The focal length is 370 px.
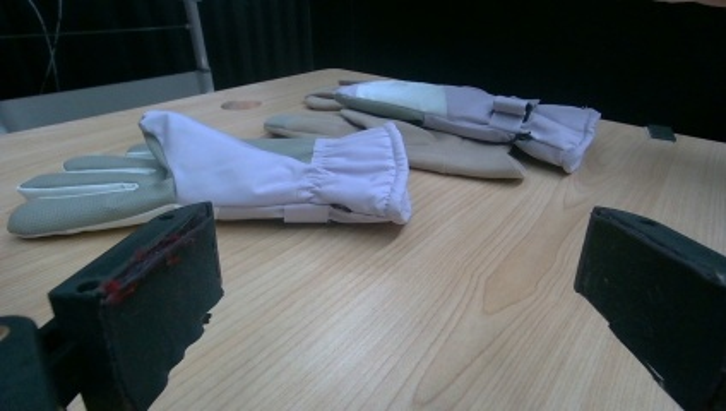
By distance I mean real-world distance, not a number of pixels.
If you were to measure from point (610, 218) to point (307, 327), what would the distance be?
0.130 m

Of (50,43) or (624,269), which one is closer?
(624,269)

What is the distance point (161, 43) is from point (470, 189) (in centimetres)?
99.9

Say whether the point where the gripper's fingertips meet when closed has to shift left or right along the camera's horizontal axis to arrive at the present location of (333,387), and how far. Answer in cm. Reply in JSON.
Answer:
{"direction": "left", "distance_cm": 2.1}

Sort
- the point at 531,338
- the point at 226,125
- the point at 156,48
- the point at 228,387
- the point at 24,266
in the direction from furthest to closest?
the point at 156,48 → the point at 226,125 → the point at 24,266 → the point at 531,338 → the point at 228,387

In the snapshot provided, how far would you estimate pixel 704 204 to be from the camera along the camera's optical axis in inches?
10.35

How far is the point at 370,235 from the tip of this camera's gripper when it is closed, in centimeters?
11.6

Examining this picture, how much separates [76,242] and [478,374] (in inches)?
9.19

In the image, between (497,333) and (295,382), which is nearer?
(295,382)

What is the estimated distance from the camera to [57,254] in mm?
210

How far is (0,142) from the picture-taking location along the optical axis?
14.00 inches

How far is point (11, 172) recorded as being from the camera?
30.2 cm

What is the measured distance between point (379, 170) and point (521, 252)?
0.316 ft

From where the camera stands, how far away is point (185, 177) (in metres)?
0.225

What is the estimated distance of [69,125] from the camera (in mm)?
401

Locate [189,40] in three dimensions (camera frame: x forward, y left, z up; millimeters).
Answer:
(997, 470, 448)

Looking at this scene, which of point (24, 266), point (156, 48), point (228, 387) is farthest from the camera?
point (156, 48)

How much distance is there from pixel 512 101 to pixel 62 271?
0.336 meters

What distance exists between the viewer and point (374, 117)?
1.159 ft

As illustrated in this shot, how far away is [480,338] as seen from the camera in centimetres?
16.3

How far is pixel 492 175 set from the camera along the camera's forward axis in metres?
0.292

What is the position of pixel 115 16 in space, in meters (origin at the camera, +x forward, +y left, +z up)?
(0.880, 0.592, 0.453)

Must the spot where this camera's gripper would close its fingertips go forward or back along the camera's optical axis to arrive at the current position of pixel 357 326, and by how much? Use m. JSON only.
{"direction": "forward", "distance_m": 0.055}

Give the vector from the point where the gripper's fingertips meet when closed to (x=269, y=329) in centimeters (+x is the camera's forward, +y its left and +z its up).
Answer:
(5.3, 5.1, -4.8)

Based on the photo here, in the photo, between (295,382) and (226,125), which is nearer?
(295,382)

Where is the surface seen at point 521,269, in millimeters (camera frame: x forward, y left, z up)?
(202, -86, -35)
